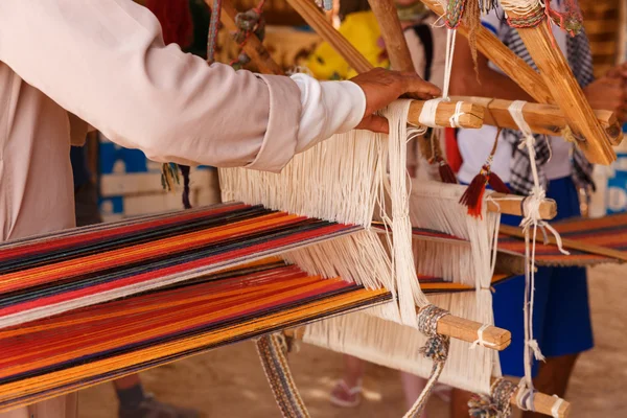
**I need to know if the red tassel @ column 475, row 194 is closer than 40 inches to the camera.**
nope

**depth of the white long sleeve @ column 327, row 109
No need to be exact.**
It's 126 centimeters away.

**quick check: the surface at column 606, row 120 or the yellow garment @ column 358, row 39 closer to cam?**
The surface at column 606, row 120 is nearer the lens.

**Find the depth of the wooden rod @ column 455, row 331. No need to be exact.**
Maybe 138 centimeters.

